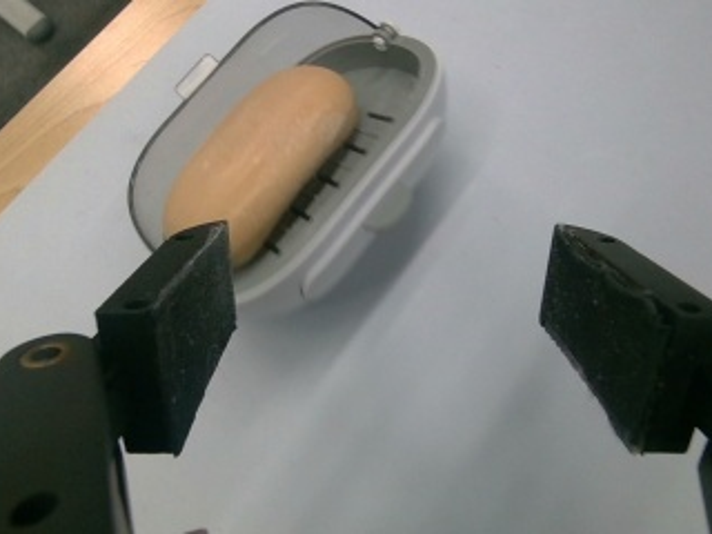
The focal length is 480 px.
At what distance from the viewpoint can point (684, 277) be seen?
0.650 ft

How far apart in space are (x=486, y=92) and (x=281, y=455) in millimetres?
190

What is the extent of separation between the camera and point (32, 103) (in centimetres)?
28.7

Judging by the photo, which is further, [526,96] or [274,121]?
[526,96]

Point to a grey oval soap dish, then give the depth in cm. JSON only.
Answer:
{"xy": [410, 123], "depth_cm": 17.9}

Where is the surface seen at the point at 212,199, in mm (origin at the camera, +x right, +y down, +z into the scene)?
(-51, -24, 173)

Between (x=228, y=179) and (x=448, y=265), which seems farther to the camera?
(x=448, y=265)

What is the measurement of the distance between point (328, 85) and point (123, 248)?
0.419ft

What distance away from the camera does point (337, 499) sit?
192 millimetres

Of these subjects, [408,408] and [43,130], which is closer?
[408,408]

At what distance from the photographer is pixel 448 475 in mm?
190

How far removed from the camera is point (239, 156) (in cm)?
17.6

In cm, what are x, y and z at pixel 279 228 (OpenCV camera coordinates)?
(-2.9, -1.5, 18.5)

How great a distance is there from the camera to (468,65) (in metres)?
0.237

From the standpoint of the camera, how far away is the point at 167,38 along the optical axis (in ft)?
0.921

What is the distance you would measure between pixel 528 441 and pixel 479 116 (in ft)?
0.480

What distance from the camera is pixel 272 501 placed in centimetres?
19.5

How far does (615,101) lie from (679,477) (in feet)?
0.531
